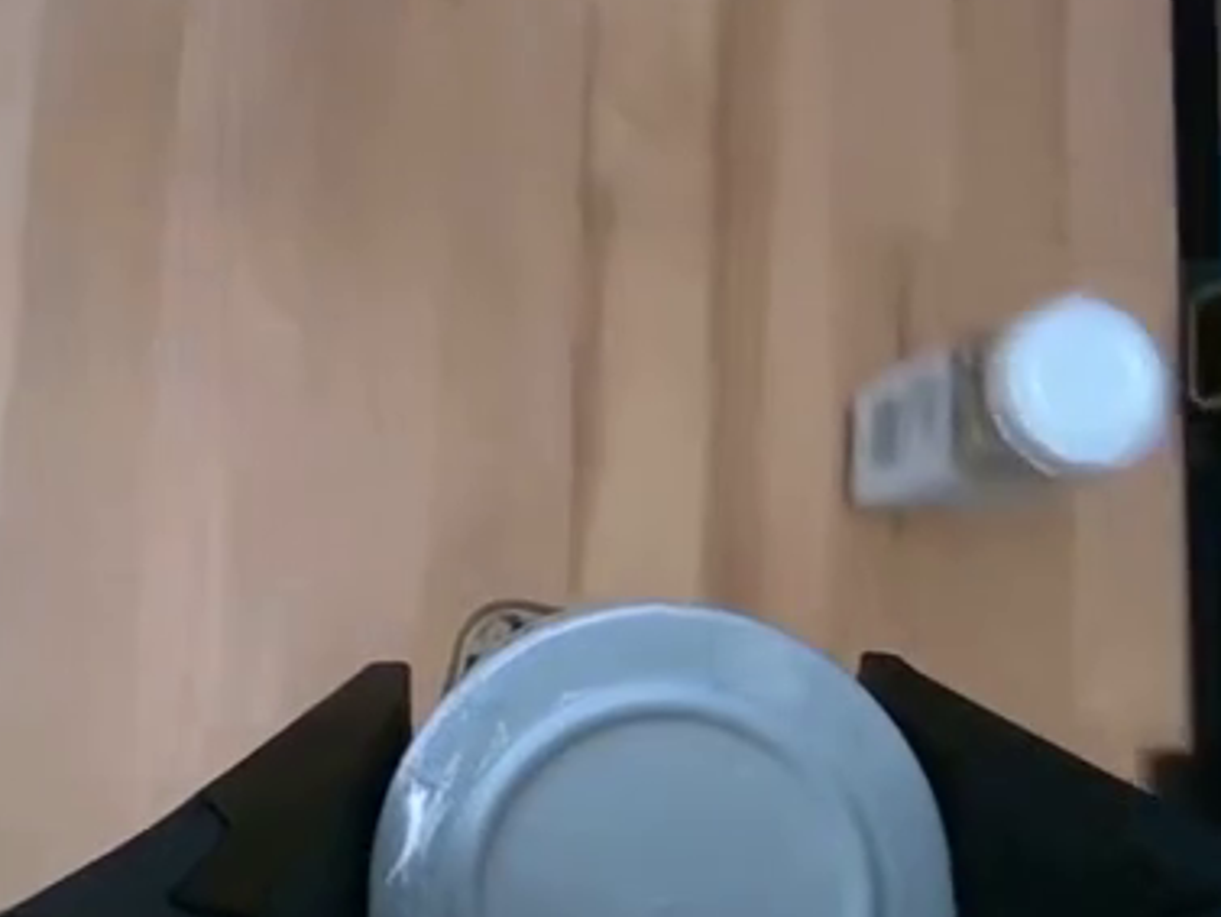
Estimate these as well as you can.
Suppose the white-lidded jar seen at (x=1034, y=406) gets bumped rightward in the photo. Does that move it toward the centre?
no
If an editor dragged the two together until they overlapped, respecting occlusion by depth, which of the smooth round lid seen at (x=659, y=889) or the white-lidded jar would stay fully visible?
the smooth round lid
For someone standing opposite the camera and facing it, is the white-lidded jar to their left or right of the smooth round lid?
left
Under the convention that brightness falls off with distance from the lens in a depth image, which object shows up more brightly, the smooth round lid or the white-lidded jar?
the smooth round lid
